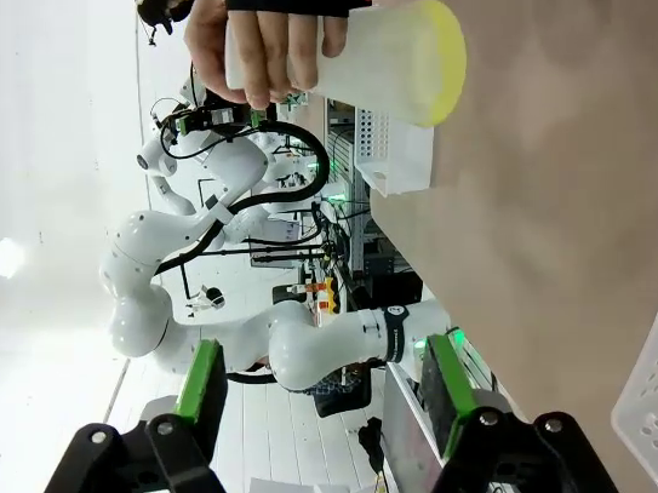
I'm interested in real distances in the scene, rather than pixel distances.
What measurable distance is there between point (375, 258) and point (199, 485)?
2.00 meters

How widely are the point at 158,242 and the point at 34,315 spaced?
14.272 ft

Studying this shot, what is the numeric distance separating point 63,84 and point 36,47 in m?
0.51

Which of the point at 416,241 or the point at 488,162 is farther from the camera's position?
the point at 416,241

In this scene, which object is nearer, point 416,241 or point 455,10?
point 455,10

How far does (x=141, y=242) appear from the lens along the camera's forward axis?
760 millimetres

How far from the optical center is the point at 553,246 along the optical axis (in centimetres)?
37.5

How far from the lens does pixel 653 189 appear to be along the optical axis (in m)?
0.25

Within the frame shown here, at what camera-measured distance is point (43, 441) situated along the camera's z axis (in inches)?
101.07

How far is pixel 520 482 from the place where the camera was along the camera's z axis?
0.09m

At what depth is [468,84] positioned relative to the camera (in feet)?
1.65

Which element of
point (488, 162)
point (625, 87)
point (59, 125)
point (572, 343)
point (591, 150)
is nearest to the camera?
point (625, 87)

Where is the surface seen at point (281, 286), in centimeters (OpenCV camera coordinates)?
(-46.7, 39.8, 431.6)

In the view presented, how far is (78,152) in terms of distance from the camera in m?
3.80

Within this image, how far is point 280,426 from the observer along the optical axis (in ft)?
9.94

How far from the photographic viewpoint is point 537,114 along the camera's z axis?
378 millimetres

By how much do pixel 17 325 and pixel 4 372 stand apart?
78.9cm

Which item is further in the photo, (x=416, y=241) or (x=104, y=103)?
(x=104, y=103)

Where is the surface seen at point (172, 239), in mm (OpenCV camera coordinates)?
(-293, -13, 786)

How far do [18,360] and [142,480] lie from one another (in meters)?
4.41

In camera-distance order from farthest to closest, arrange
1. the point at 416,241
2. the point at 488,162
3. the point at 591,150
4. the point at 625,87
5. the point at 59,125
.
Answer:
the point at 59,125 → the point at 416,241 → the point at 488,162 → the point at 591,150 → the point at 625,87

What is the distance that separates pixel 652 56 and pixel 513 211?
0.24 meters

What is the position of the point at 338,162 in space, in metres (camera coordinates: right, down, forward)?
(0.049, -0.410, 2.119)
